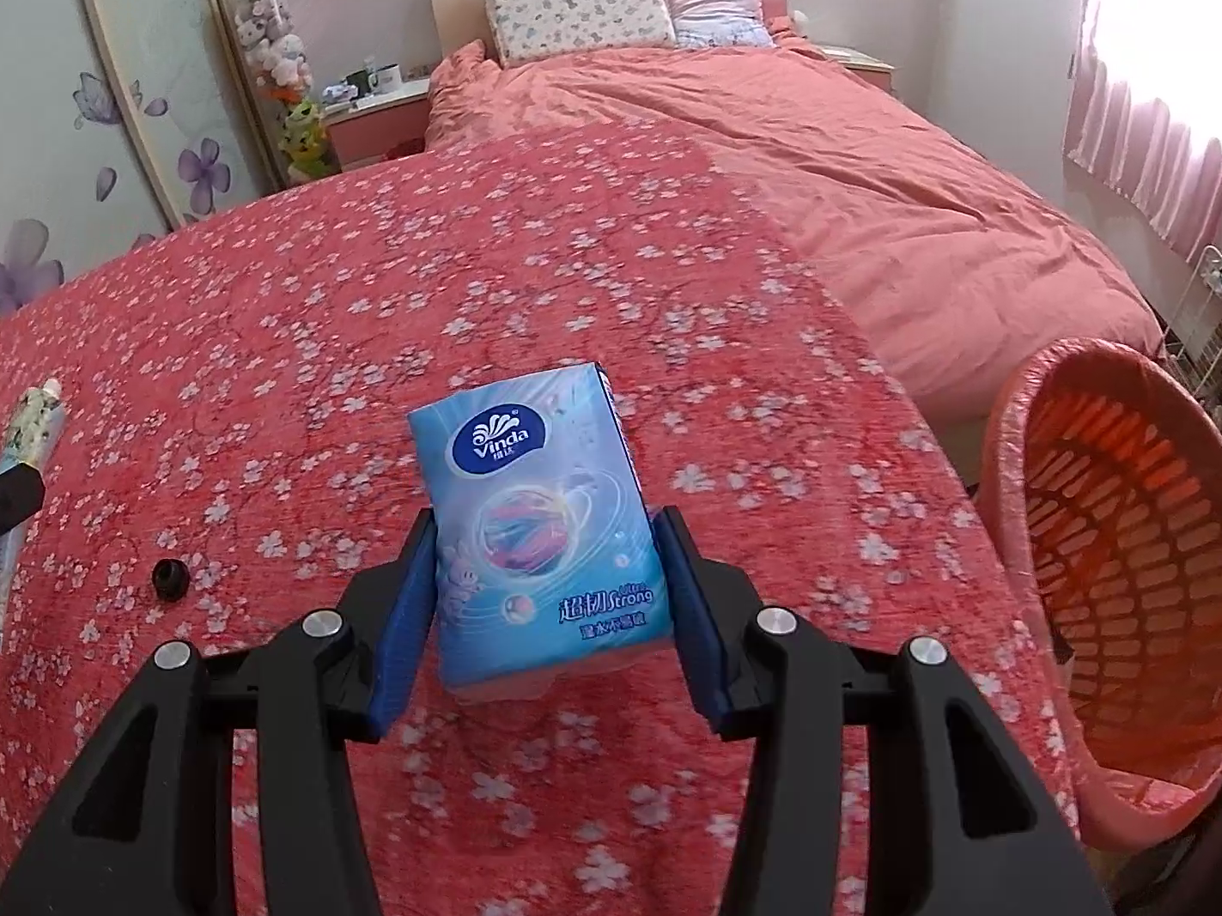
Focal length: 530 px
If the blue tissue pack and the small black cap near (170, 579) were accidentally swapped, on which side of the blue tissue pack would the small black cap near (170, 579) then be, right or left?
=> Right
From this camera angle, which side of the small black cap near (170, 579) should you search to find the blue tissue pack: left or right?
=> Right
